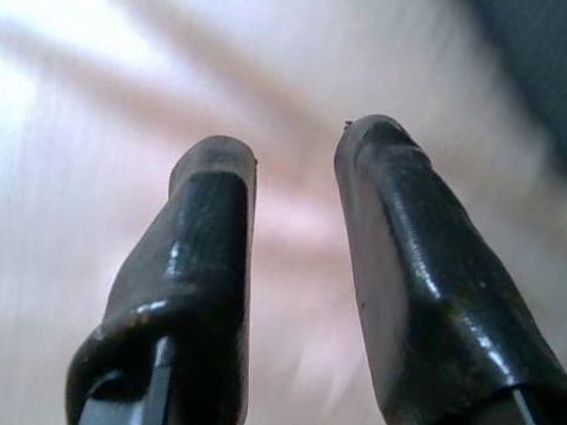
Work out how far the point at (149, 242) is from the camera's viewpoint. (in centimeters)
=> 6.4 cm
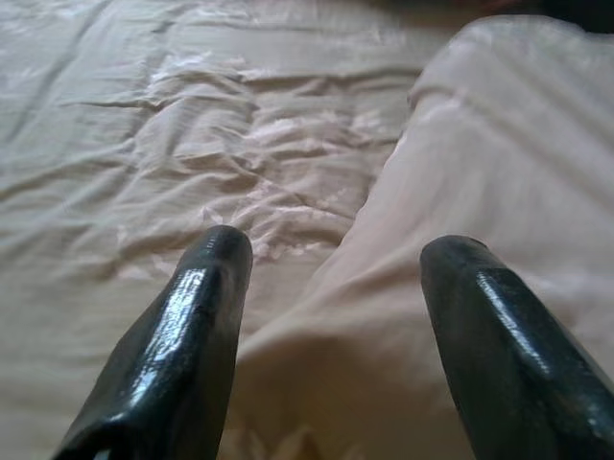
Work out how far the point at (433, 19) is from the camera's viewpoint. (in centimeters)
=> 77.8 cm
